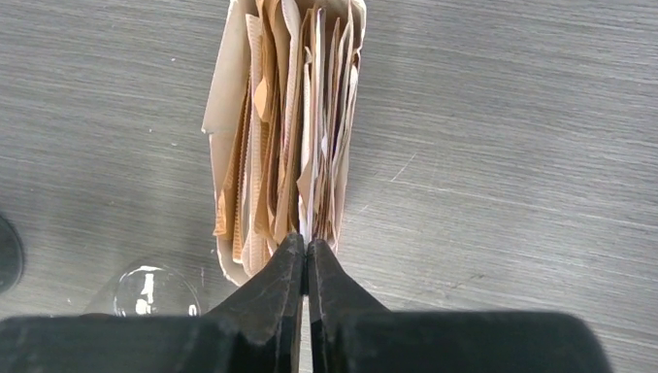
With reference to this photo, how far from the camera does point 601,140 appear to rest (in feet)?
0.99

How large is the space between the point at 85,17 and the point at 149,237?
17.9 cm

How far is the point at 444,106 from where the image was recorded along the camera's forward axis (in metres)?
0.31

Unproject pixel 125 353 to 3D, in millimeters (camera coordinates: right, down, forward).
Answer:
(-16, 13, 32)

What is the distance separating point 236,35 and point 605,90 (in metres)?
0.26

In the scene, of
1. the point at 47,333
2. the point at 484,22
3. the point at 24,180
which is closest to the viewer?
the point at 47,333

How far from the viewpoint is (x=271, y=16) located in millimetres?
172

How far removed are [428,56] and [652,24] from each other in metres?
0.15

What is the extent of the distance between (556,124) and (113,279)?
374 millimetres

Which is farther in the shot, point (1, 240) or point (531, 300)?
point (1, 240)

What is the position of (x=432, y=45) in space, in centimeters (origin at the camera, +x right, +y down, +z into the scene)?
(7.3, -10.0, 30.0)

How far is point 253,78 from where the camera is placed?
0.18 meters

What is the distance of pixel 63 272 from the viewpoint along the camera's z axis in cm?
35.8

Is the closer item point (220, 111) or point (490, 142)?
point (220, 111)

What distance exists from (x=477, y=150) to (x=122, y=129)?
0.27 meters

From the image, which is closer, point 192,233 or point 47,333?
point 47,333

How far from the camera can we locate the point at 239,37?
6.98 inches

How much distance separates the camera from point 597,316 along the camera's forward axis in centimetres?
32.5

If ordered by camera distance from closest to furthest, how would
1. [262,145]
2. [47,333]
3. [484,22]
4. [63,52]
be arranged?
[47,333]
[262,145]
[484,22]
[63,52]

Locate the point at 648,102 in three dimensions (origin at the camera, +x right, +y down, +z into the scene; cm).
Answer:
(22.0, -5.8, 29.5)

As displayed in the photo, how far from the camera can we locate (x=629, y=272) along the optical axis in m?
0.32

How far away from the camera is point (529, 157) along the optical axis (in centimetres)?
30.8

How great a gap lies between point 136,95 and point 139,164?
5.5 centimetres
